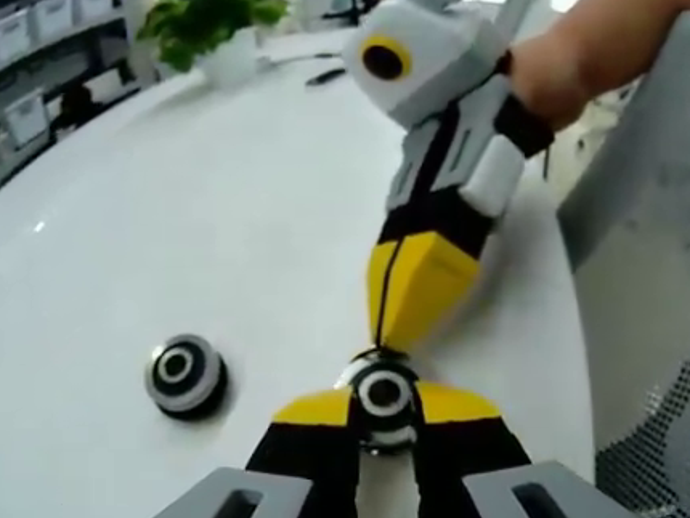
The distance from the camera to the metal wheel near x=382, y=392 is 12.8 cm.
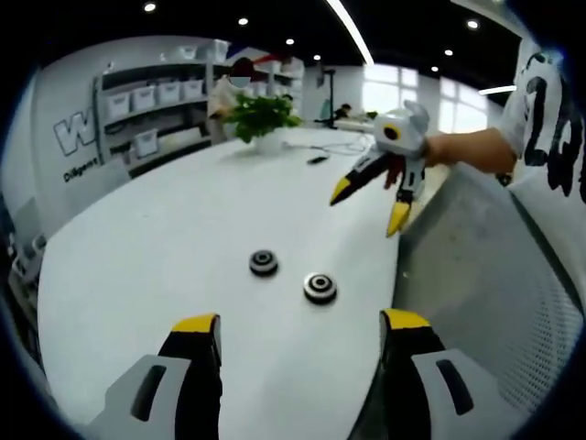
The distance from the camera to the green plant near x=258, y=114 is 74.2 cm.
